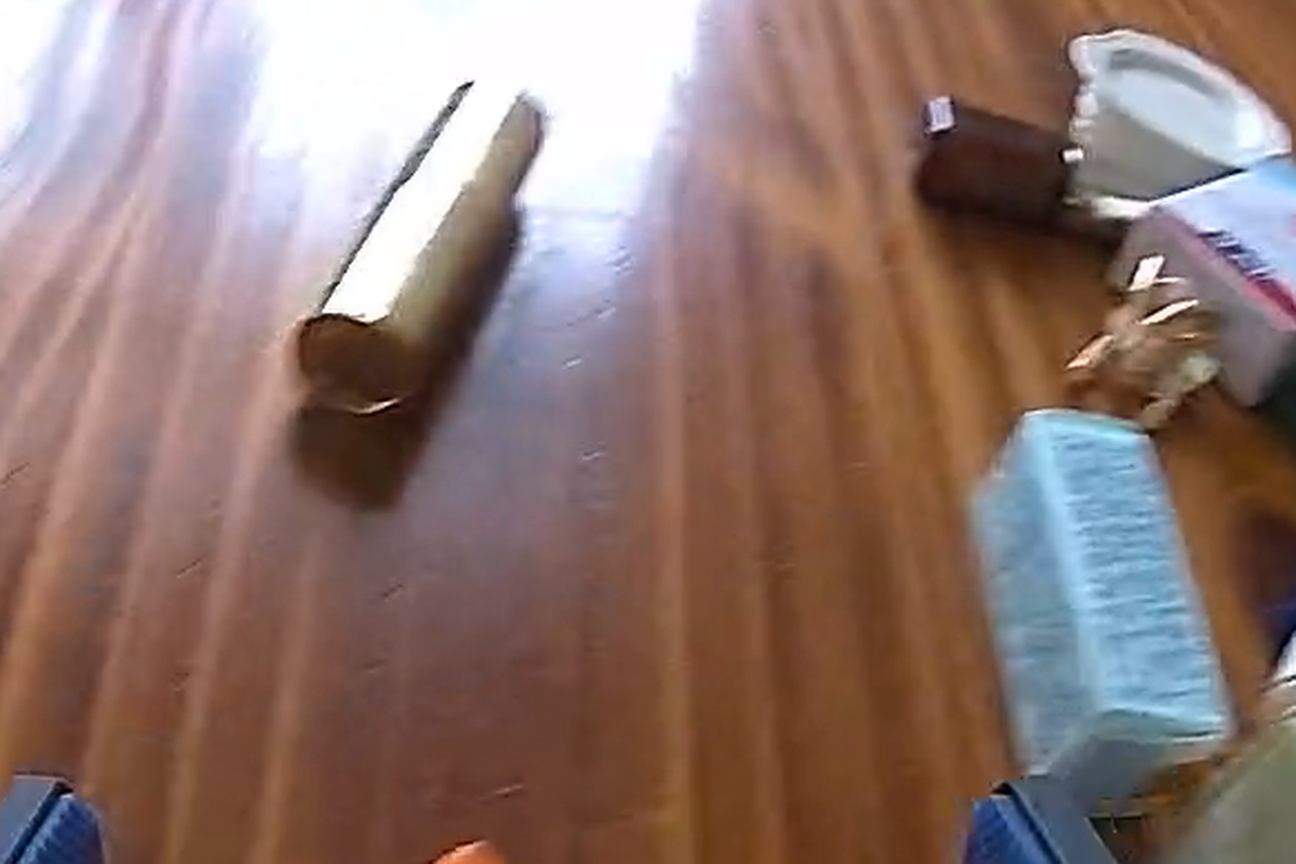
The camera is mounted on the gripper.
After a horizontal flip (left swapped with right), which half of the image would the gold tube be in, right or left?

right

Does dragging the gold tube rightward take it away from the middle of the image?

no

